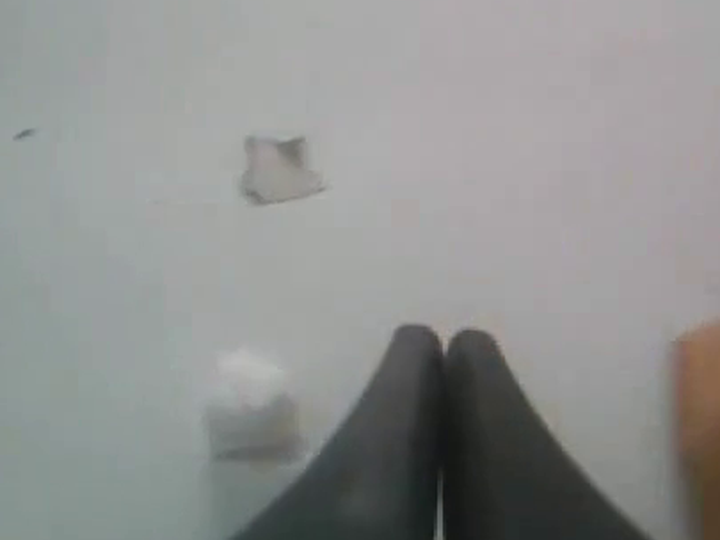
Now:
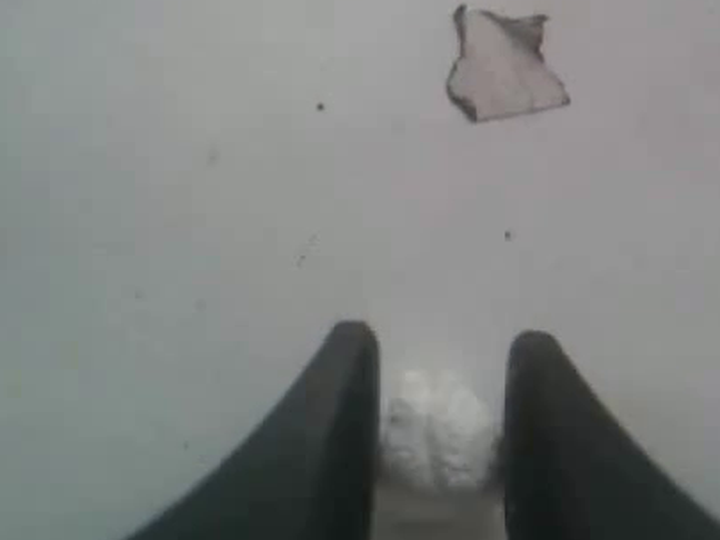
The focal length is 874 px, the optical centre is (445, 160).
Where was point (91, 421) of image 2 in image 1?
[11, 407]
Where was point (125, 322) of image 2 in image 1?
[33, 345]
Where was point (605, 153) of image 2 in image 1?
[348, 219]
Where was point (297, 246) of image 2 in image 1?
[144, 291]
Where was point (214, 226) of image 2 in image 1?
[90, 283]
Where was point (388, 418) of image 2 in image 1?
[202, 394]
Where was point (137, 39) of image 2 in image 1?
[44, 173]
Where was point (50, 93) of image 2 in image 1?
out of view
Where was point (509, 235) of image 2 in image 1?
[284, 275]
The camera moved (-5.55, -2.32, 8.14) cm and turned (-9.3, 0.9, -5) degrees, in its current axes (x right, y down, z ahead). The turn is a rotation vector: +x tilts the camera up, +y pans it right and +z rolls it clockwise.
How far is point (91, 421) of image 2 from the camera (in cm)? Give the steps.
Match in image 1: (11, 407)
Lens distortion: small
Corrected for the turn = (11, 407) rotated by (9.3, -0.9, 5) degrees = (-7, 223)
Disparity in y = 223 - 421 = -198 px
Pixels from centre = 223 - 160 = 63 px
Depth = (focal length · move down - pixels from centre · move ahead) / disparity = (874 · (-2.32) - 63 · 8.14) / (-198) = (-2027.68 - 512.82) / (-198) = -2540.5 / (-198) = 12.8 cm
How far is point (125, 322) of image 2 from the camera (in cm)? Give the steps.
Match in image 1: (33, 345)
Lens distortion: small
Corrected for the turn = (33, 345) rotated by (9.3, -0.9, 5) degrees = (15, 165)
Disparity in y = 165 - 322 = -157 px
Pixels from centre = 165 - 160 = 5 px
Depth = (focal length · move down - pixels from centre · move ahead) / disparity = (874 · (-2.32) - 5 · 8.14) / (-157) = (-2027.68 - 40.7) / (-157) = -2068.38 / (-157) = 13.2 cm
